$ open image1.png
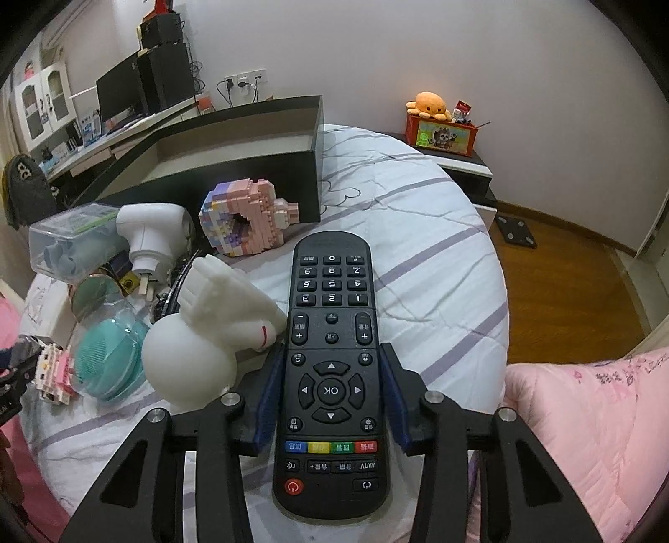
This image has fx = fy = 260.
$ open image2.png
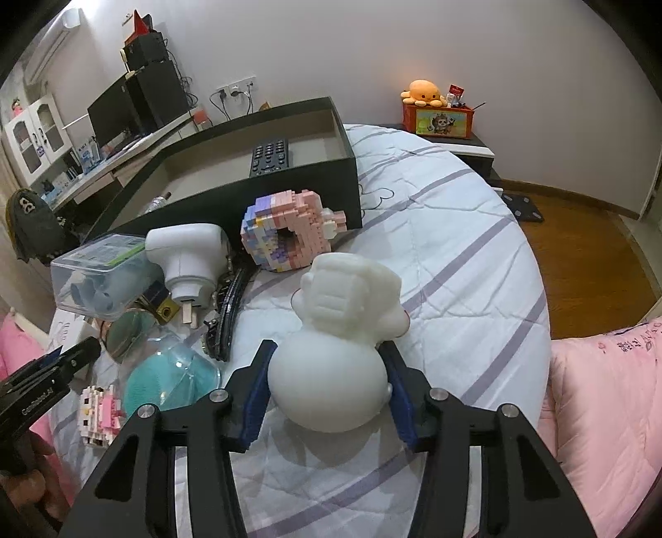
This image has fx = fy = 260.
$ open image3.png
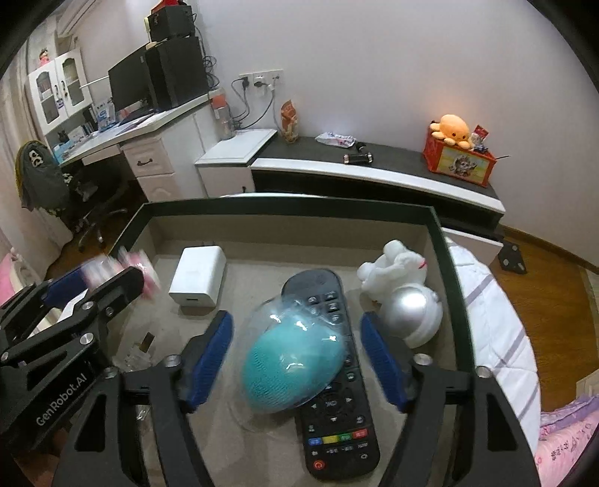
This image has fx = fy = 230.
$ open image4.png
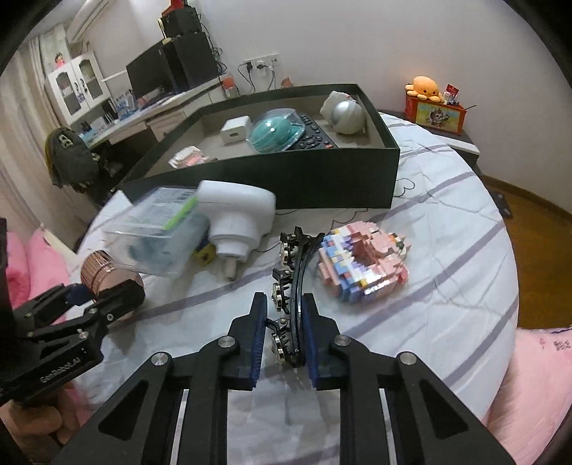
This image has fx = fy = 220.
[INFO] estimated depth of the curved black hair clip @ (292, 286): 12 cm
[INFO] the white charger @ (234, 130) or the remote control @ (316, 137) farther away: The white charger
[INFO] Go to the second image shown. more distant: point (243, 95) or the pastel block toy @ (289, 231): Point (243, 95)
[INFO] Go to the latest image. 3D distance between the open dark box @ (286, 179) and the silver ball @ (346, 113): 15 cm
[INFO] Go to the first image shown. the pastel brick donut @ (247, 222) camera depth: 16 cm
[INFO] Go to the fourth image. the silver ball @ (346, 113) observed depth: 23 cm
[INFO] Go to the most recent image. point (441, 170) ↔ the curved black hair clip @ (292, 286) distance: 21 cm
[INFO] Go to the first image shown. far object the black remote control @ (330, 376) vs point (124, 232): Point (124, 232)
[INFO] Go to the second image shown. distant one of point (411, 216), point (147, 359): Point (411, 216)
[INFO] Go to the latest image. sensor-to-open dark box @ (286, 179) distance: 16 cm
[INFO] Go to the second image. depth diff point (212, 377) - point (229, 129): -18 cm
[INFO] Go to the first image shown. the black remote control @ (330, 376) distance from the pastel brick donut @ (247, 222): 11 cm
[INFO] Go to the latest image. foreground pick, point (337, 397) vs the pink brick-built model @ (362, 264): Point (337, 397)
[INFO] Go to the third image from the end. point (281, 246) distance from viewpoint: 15 cm
